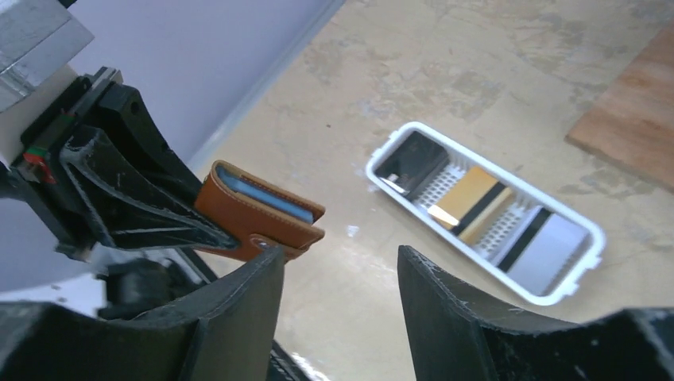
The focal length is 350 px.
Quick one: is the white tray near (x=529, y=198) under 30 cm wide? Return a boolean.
true
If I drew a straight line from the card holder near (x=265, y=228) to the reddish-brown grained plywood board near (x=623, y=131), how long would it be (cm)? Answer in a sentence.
The distance is about 43.7 cm.
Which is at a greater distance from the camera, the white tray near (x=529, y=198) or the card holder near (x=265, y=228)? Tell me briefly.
Looks like the white tray.
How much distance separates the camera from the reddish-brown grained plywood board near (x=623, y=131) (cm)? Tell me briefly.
Roughly 40.6 cm.
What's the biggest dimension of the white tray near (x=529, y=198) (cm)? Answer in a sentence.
It's 27.4 cm long.
